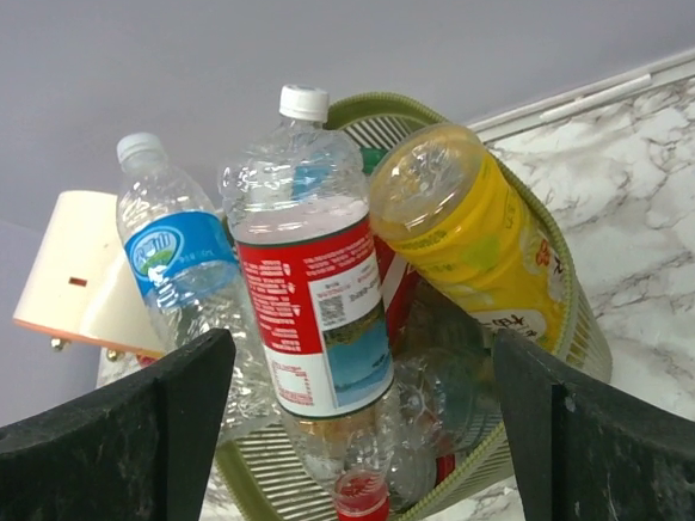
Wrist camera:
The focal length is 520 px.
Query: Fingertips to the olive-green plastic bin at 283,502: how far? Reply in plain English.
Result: The gap is 21.7 centimetres.
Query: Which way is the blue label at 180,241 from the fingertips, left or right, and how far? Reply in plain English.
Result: 11.9 centimetres to the left, more or less.
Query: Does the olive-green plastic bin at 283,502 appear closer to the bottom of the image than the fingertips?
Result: Yes.
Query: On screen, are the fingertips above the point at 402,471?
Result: Yes.
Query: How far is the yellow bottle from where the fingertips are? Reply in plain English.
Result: 9.7 centimetres away.
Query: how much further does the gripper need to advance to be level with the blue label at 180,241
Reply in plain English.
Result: Roughly 14.3 centimetres ahead of the tips.
